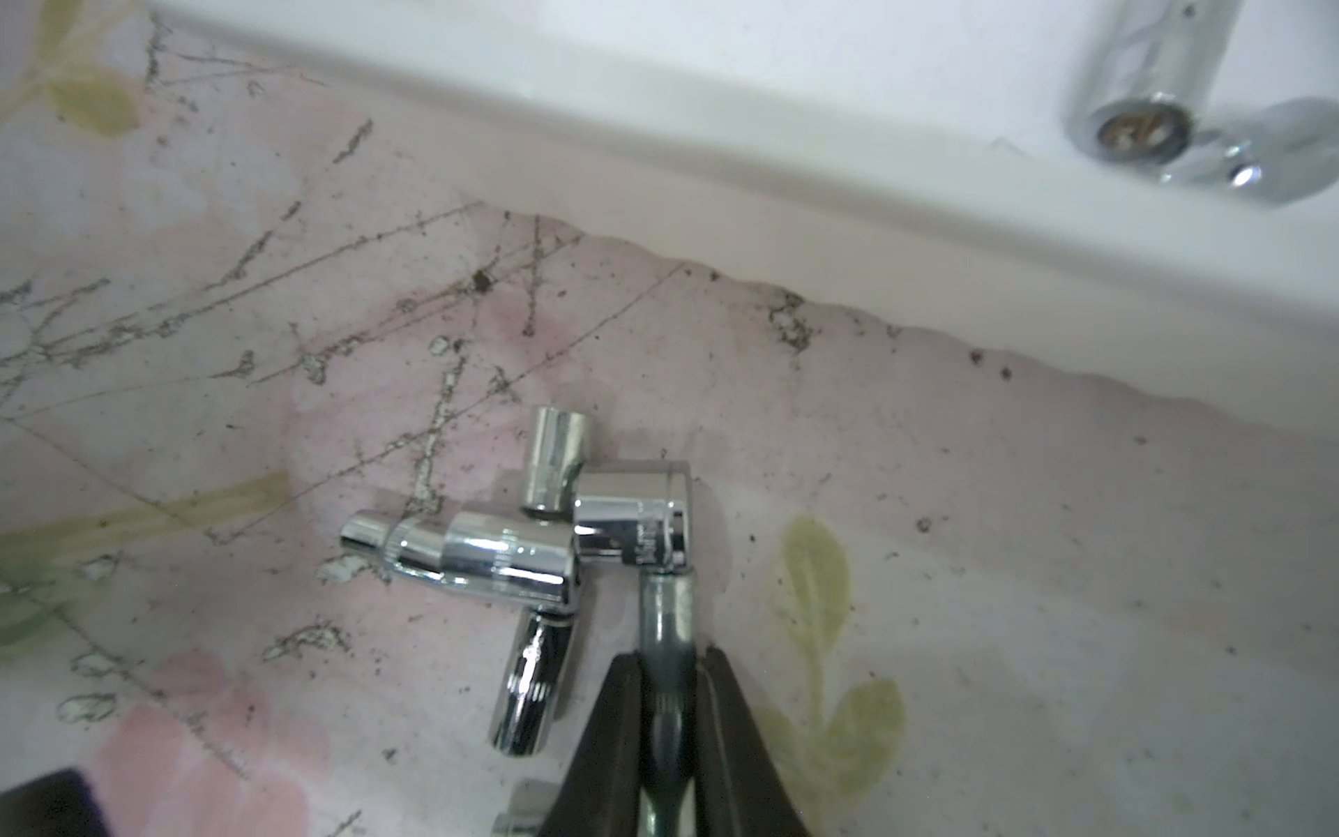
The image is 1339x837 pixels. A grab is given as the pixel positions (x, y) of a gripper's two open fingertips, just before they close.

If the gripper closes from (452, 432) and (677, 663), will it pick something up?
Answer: Yes

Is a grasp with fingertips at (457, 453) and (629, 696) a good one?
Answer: Yes

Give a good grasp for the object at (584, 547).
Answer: [[427, 421], [679, 697]]

